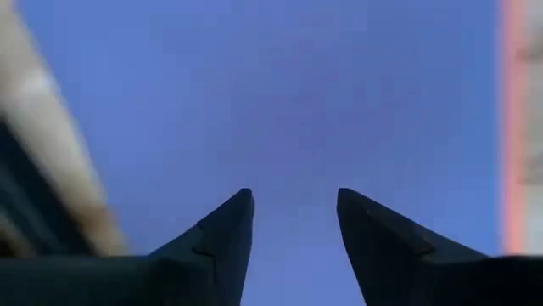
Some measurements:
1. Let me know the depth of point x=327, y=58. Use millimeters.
about 140 millimeters
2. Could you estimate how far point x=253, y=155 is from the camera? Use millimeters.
about 158 millimeters
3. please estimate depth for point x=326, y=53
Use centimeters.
about 14.0 centimeters
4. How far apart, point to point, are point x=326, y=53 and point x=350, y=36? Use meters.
about 0.014 meters
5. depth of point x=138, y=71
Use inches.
about 5.8 inches
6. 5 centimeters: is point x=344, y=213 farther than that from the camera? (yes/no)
yes
